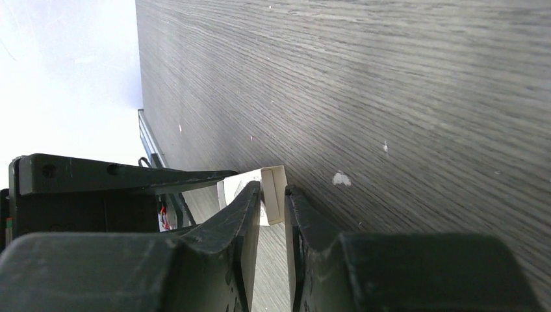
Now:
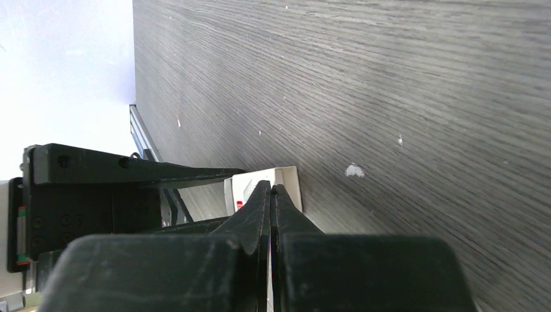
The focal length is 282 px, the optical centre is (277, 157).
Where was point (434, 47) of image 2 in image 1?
[416, 44]
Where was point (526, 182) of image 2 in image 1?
[520, 196]
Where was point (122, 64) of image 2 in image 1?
[129, 70]
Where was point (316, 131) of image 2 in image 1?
[303, 136]
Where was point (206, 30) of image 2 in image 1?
[199, 34]
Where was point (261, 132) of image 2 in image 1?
[252, 138]
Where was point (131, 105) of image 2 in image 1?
[139, 110]
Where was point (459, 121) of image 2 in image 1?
[445, 126]
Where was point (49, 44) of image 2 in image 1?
[58, 54]
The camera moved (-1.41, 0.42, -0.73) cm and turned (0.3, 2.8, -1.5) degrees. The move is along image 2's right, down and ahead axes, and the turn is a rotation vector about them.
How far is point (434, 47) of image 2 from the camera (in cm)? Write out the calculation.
In image 1: (416, 44)
Lens distortion: small
Corrected for the turn = (416, 44) rotated by (-0.3, -2.8, 1.5) degrees = (402, 52)
Shift in x = 402 - 434 = -32 px
Pixels from centre = 402 - 277 = 125 px
Depth = (focal length × move right - pixels from centre × move ahead) / shift = (282 × (-1.41) - 125 × (-0.73)) / (-32) = (-397.62 - (-91.25)) / (-32) = -306.37 / (-32) = 9.6 cm
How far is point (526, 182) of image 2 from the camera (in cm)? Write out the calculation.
In image 1: (520, 196)
Lens distortion: small
Corrected for the turn = (520, 196) rotated by (-0.3, -2.8, 1.5) degrees = (496, 202)
Shift in x = 496 - 526 = -30 px
Pixels from centre = 496 - 277 = 219 px
Depth = (focal length × move right - pixels from centre × move ahead) / shift = (282 × (-1.41) - 219 × (-0.73)) / (-30) = (-397.62 - (-159.87)) / (-30) = -237.75 / (-30) = 7.9 cm
